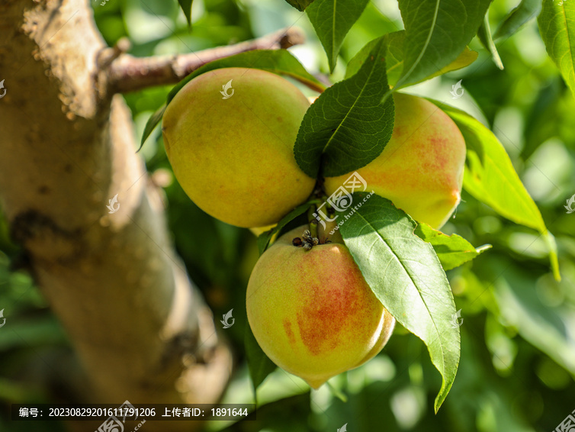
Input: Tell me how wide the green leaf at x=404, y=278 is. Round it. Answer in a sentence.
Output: The real-world width of the green leaf at x=404, y=278 is close to 3 cm.
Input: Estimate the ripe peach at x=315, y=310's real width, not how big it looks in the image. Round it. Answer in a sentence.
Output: The ripe peach at x=315, y=310 is roughly 6 cm across.
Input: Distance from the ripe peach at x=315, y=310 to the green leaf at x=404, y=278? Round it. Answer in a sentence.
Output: Measured in 3D, the distance from the green leaf at x=404, y=278 to the ripe peach at x=315, y=310 is 4 cm.
